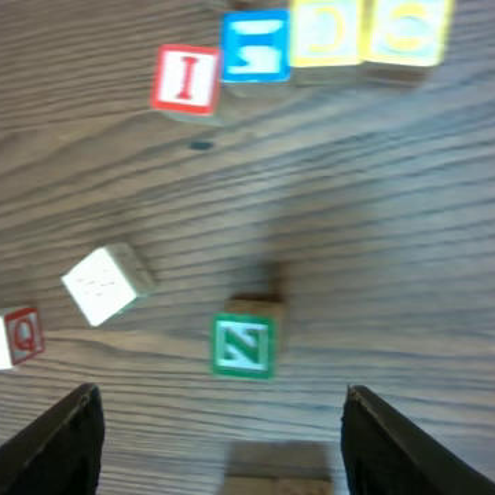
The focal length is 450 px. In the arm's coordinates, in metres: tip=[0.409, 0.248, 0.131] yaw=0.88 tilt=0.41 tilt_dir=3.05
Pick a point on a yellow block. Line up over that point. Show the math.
Yellow block: pixel (406, 26)
Going straight down, the gripper lands at: (284, 289)
Gap right in the image ≈ 0.048 m
Gap up in the image ≈ 0.114 m
Image right, in the arm's axes = (cos(yaw), sin(yaw)) = (cos(0.88), sin(0.88)) = (0.637, 0.771)
Image up, in the arm's axes = (-sin(yaw), cos(yaw)) = (-0.771, 0.637)
Move = gap right × image right + gap up × image up = 0.048 × (0.637, 0.771) + 0.114 × (-0.771, 0.637) = (-0.057, 0.110) m
New position = tip + move = (0.409, 0.248) + (-0.057, 0.110) = (0.352, 0.358) m
Length of the move = √((-0.057)² + 0.110²) = 0.124 m
Lined up before moving (within 0.02 m)? 0.124 ≥ 0.02, so no
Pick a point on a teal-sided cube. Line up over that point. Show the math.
Teal-sided cube: pixel (246, 327)
Going straight down, the gripper lands at: (284, 289)
Gap right in the image ≈ -0.014 m
Gap up in the image ≈ -0.013 m
Image right, in the arm's axes = (cos(yaw), sin(yaw)) = (cos(0.88), sin(0.88)) = (0.637, 0.771)
Image up, in the arm's axes = (-sin(yaw), cos(yaw)) = (-0.771, 0.637)
Move = gap right × image right + gap up × image up = -0.014 × (0.637, 0.771) + (-0.013) × (-0.771, 0.637) = (0.001, -0.019) m
New position = tip + move = (0.409, 0.248) + (0.001, -0.019) = (0.410, 0.229) m
Length of the move = √(0.001² + (-0.019)²) = 0.019 m
Lined up before moving (within 0.02 m)? 0.019 < 0.02, so yes
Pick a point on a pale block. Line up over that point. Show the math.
Pale block: pixel (109, 281)
Going straight down, the gripper lands at: (284, 289)
Gap right in the image ≈ -0.084 m
Gap up in the image ≈ 0.004 m
Image right, in the arm's axes = (cos(yaw), sin(yaw)) = (cos(0.88), sin(0.88)) = (0.637, 0.771)
Image up, in the arm's axes = (-sin(yaw), cos(yaw)) = (-0.771, 0.637)
Move = gap right × image right + gap up × image up = -0.084 × (0.637, 0.771) + 0.004 × (-0.771, 0.637) = (-0.057, -0.062) m
New position = tip + move = (0.409, 0.248) + (-0.057, -0.062) = (0.352, 0.186) m
Length of the move = √((-0.057)² + (-0.062)²) = 0.084 m
Lined up before moving (within 0.02 m)? 0.084 ≥ 0.02, so no
